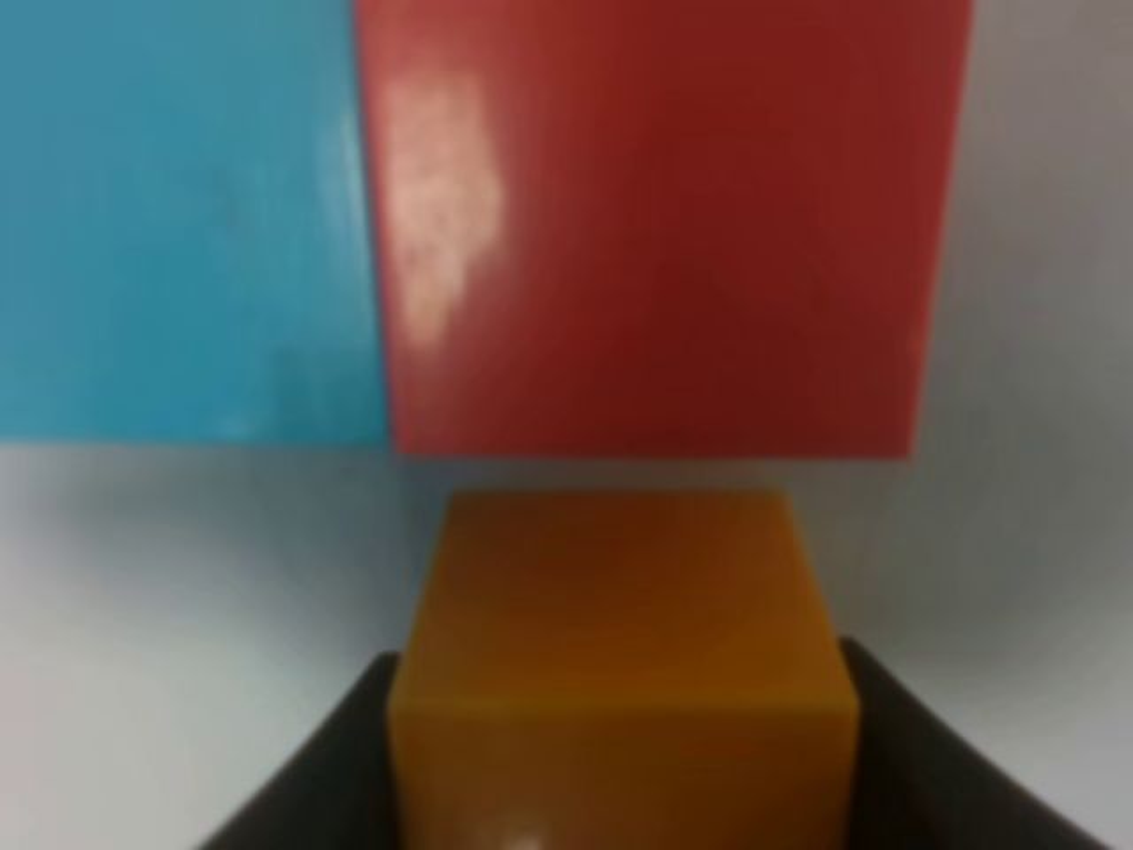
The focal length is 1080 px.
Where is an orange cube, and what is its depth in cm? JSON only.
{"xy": [622, 680], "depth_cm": 9.4}
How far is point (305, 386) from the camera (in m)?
0.08
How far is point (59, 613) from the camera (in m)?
0.14
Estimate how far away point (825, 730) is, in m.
0.09
